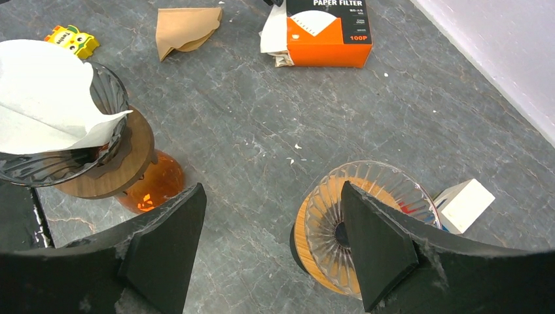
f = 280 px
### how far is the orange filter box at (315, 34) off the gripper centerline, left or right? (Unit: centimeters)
6.1 cm to the right.

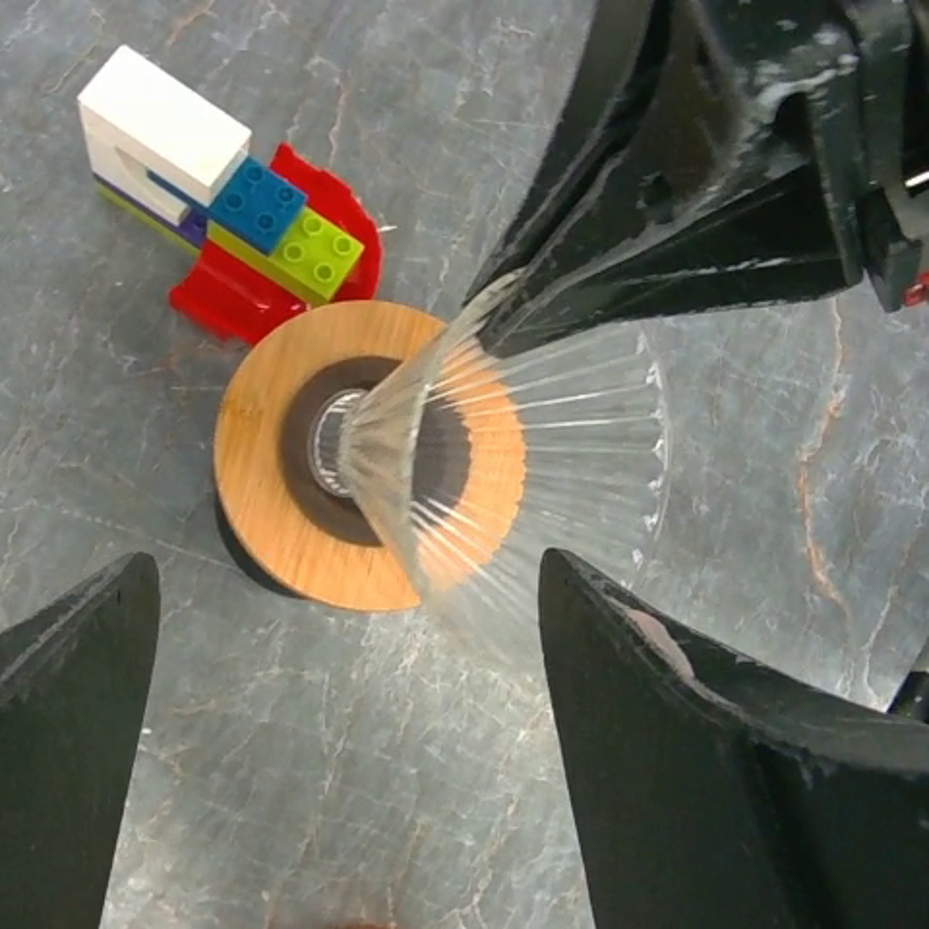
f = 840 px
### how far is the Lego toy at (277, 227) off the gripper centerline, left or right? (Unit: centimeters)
3.0 cm to the left.

